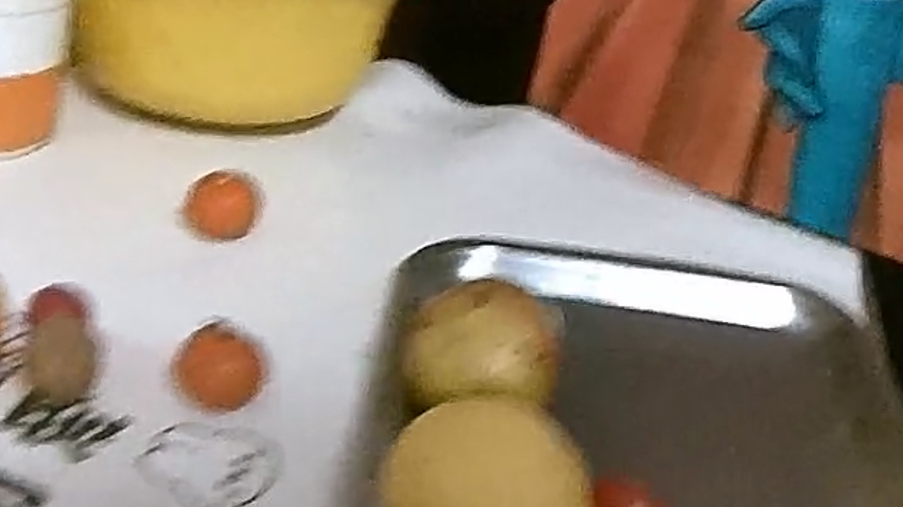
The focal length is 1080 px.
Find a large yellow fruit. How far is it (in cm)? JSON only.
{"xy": [487, 493], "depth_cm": 26.8}
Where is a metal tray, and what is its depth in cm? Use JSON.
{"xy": [752, 402], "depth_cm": 39.6}
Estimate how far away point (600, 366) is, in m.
0.410
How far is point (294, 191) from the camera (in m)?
0.517
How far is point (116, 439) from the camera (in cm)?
33.2
